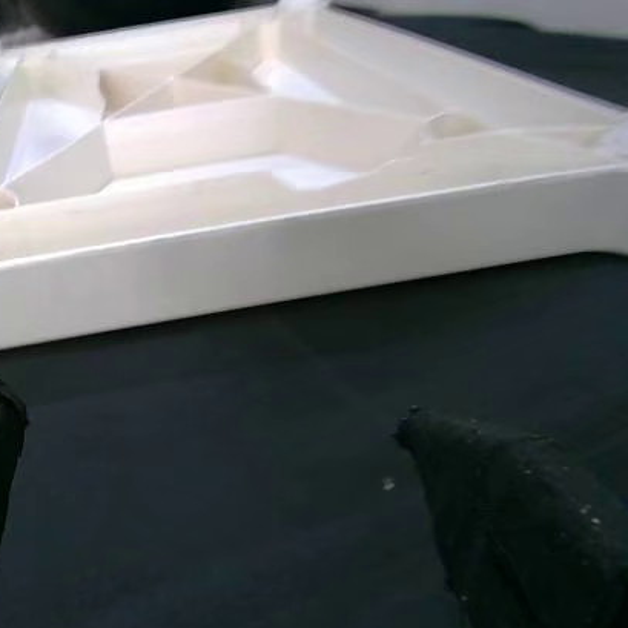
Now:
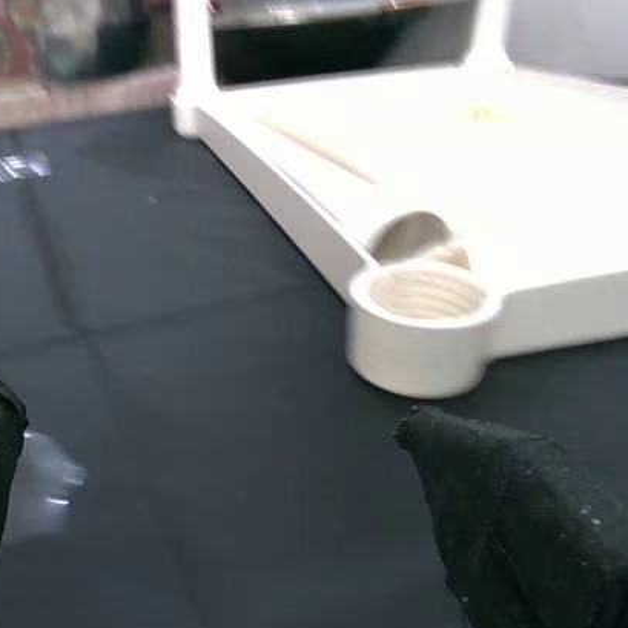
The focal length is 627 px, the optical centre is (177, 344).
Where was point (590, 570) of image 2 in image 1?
on the gripper
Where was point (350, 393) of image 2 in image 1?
out of view
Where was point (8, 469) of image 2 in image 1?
on the gripper
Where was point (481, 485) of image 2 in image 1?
on the gripper
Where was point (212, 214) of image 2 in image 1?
out of view
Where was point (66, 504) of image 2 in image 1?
out of view
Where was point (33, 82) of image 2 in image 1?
out of view
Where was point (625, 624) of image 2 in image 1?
on the gripper
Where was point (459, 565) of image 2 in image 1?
on the gripper
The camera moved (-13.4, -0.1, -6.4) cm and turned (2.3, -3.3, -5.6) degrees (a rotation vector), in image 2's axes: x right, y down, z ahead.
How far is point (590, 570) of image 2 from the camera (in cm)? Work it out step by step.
In image 1: it moves with the camera, so can't triangulate
Depth by eye ≈ 6.3 cm
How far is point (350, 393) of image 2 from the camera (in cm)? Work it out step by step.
In image 1: out of view, so can't triangulate
Depth by eye ≈ 24.9 cm
